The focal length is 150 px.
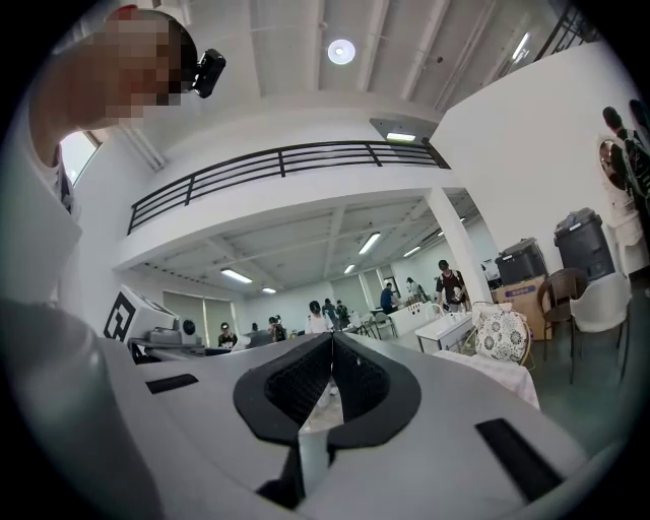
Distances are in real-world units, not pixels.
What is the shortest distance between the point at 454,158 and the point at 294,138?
3.00 m

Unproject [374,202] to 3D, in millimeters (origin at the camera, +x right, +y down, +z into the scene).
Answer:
(754, -951, 2484)

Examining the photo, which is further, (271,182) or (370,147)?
(370,147)

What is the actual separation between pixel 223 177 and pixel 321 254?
2.81 m

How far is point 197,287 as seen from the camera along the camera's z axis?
348.8 centimetres

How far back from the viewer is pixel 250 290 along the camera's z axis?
4868mm

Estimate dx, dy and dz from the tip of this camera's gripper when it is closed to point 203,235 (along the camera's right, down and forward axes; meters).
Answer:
(-1.538, -0.336, 1.449)

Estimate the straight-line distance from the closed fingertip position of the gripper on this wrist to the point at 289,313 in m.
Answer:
5.27

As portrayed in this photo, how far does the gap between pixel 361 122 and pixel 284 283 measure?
5073 millimetres

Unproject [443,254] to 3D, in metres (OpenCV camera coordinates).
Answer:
(4.342, -0.146, 5.115)

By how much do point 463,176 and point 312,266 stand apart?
4.37m

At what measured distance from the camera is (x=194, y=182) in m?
1.80

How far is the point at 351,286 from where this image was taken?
498.4 cm

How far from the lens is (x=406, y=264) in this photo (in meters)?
4.94

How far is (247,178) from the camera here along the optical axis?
1916 millimetres

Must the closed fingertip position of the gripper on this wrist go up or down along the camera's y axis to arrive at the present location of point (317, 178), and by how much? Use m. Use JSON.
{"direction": "up", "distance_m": 1.039}

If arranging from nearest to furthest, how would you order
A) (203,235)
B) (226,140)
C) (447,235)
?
(203,235) < (447,235) < (226,140)

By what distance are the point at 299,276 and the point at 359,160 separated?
3976 millimetres

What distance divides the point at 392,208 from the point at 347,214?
96.2cm

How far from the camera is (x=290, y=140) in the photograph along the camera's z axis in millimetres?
2328

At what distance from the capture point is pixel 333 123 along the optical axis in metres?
2.65

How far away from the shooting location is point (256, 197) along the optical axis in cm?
161.3

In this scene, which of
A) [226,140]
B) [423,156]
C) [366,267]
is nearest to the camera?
[226,140]

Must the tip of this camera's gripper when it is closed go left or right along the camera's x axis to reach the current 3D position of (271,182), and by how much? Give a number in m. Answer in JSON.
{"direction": "left", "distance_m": 0.702}

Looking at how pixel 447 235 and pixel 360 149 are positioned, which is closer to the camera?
pixel 447 235

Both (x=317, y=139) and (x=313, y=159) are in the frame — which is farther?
(x=317, y=139)

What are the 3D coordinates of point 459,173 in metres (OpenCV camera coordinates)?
(2.367, -1.558, 2.093)
